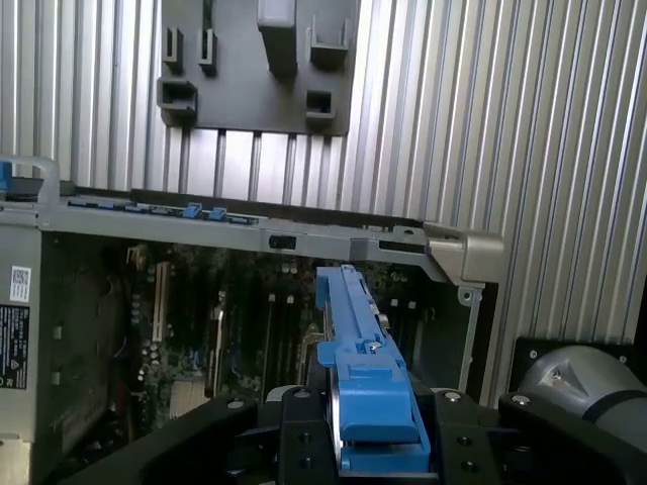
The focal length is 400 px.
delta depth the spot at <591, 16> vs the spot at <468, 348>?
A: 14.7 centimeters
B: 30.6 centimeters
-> A
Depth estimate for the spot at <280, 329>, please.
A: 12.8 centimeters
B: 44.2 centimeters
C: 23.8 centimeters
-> B
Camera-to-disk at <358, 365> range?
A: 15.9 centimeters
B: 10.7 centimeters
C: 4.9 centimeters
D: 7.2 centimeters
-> B
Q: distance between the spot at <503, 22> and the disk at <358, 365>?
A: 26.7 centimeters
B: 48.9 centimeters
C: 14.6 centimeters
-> B
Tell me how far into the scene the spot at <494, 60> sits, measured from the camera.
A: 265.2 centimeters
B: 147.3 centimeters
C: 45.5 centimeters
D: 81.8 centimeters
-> C
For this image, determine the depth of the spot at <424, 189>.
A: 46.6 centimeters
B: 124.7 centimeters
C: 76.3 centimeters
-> A
